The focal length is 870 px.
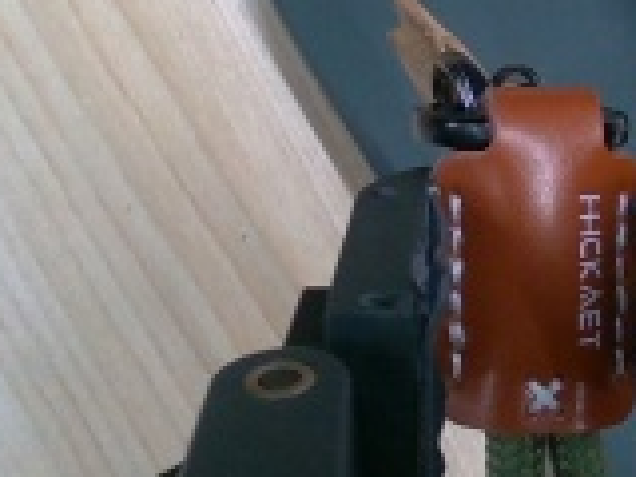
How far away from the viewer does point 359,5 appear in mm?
239

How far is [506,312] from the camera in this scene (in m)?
0.084

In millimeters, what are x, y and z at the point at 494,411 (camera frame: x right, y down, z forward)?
(18, 17, 86)

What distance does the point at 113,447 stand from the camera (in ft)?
0.785

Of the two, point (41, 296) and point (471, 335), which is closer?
point (471, 335)

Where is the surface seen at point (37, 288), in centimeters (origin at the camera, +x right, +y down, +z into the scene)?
(-7.1, 1.2, 24.2)

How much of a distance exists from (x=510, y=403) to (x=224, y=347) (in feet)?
0.523

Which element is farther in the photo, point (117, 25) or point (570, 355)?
point (117, 25)

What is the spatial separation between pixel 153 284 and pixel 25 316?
3.3 cm

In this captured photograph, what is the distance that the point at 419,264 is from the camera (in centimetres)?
8.0

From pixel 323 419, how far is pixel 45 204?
19.2 cm

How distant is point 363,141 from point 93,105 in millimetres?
73

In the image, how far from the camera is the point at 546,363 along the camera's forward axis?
83 mm

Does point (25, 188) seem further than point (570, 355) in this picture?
Yes

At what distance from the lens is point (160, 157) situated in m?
0.241

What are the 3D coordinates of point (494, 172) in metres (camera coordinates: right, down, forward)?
(0.017, -0.006, 0.083)

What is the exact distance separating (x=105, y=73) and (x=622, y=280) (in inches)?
7.40

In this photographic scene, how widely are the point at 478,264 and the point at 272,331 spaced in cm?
15.6

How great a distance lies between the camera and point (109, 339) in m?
0.240

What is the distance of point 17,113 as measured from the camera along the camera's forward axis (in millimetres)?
244

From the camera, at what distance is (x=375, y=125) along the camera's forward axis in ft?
0.778
